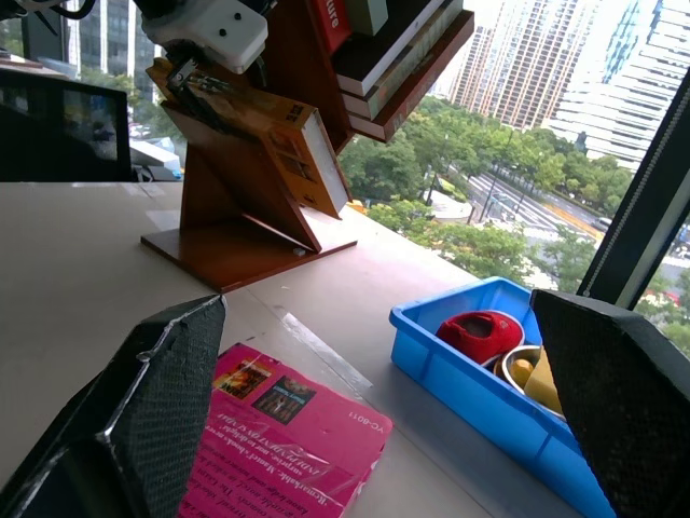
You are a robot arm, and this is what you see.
Find the distance between the spot at 314,80 and the camera. Give it in cm. Tell me briefly.
=> Around 40.6 cm.
Judge whether the book at pixel 260,134 lies more than 30 cm away from the camera. Write 1 for yes and 0 for no.
=> 1
How far is it from the spot at 275,141 over to the book at pixel 260,134? Give it in cm. Answer in a sentence.
=> I get 1.6 cm.
